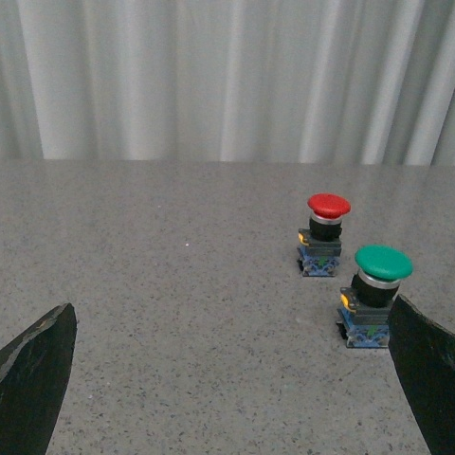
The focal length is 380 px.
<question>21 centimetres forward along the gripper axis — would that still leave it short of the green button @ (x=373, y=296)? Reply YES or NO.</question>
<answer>NO</answer>
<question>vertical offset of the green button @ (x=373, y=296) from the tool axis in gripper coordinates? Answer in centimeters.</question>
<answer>down by 10.7 centimetres</answer>
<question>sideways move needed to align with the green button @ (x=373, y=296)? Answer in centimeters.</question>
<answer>right by 12.4 centimetres</answer>
